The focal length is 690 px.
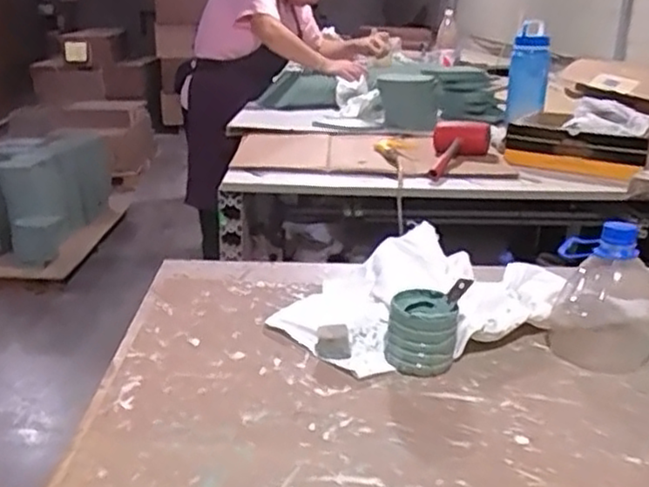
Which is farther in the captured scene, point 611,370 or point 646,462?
point 611,370

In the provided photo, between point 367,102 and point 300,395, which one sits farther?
point 367,102

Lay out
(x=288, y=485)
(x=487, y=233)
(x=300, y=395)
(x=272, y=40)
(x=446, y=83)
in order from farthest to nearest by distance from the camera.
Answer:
(x=272, y=40), (x=446, y=83), (x=487, y=233), (x=300, y=395), (x=288, y=485)

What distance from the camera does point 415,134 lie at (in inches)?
75.28

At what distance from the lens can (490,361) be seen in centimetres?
69.7

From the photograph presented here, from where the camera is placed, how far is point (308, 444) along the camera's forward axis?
0.555m

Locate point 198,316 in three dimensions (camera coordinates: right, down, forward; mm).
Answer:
(-144, 83, 777)

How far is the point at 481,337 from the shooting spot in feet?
2.320

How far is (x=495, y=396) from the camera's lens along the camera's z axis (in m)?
0.633

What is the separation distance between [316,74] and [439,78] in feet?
1.719

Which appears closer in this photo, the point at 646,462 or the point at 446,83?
the point at 646,462

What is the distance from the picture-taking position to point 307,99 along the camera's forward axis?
2479 mm

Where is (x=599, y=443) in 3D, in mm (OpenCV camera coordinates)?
(225, 163, 576)

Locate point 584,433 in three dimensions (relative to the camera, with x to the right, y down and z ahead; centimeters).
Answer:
(21.7, 15.9, 58.7)

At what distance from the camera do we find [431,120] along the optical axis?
6.934ft

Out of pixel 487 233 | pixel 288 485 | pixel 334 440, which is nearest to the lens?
pixel 288 485

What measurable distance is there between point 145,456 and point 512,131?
4.575 feet

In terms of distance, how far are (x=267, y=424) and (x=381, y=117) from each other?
1798 millimetres

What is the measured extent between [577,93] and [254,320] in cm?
175.9

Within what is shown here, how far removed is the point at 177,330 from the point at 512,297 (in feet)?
1.202

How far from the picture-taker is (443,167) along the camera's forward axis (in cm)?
165.8

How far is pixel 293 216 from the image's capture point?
6.890 ft

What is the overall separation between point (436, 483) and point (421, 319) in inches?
6.46
